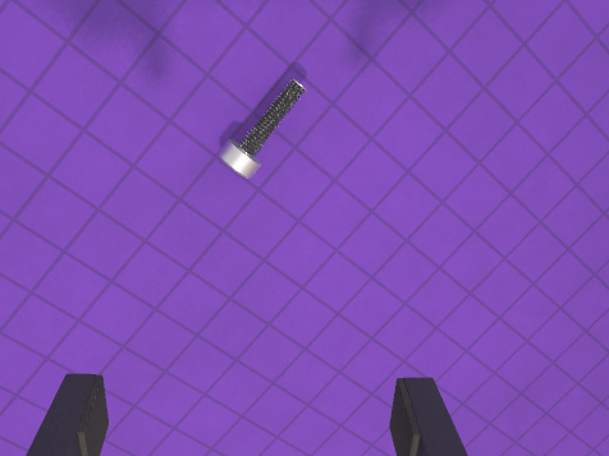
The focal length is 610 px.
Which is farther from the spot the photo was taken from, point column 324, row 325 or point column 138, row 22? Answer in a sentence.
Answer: It would be point column 324, row 325.
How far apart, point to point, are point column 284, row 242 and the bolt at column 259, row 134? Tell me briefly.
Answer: Around 50 millimeters.
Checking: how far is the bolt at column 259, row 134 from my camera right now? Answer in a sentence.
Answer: The depth is 216 millimeters.
